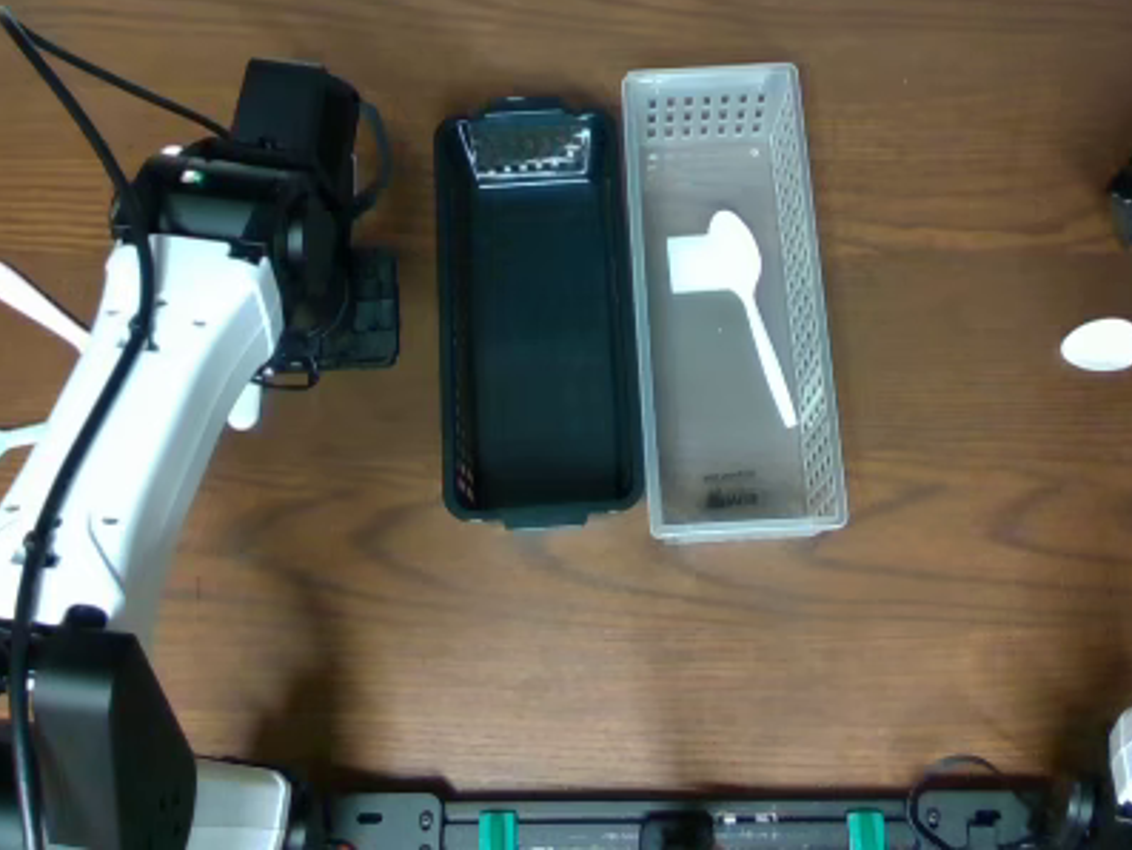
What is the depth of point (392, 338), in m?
0.73
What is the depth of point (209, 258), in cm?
53.0
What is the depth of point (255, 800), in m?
0.65
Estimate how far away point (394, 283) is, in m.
0.74
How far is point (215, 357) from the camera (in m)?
0.52
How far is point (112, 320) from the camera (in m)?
0.51
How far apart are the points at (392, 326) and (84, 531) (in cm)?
30.3
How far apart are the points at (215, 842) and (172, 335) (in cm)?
25.4
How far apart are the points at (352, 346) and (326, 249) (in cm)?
13.4
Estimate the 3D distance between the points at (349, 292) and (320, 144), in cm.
9.5
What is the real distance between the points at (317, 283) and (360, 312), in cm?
13.7
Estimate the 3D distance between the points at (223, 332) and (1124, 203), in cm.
57.0
